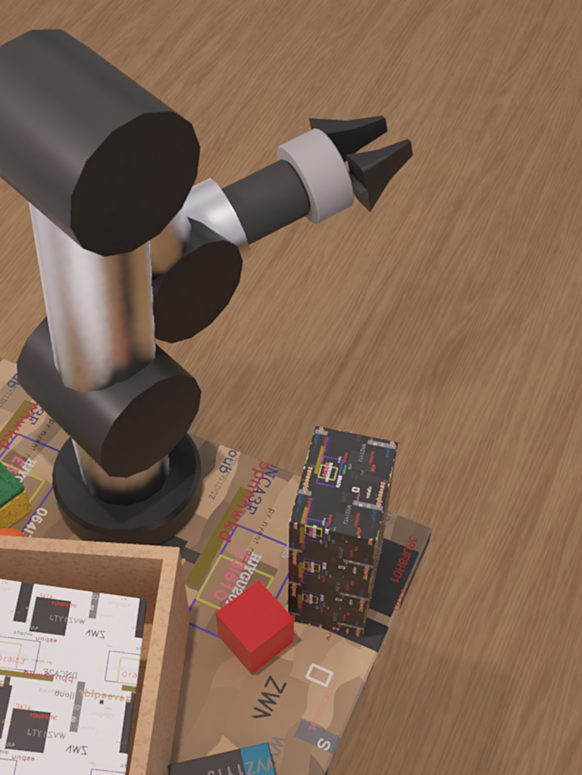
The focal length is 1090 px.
distance from the cube near (255, 627) to the box near (339, 529) is roughly 0.137 m
In camera coordinates, the box near (339, 529) has a depth of 0.771 m.
The straight-line distance between the spot at (393, 110) and the spot at (10, 593) is 1.682 m.
Relative to the camera, the spot at (150, 390) sits at a depth of 0.800 m.
Of the pair the spot at (35, 555) and the spot at (470, 452), the one farther out is the spot at (470, 452).
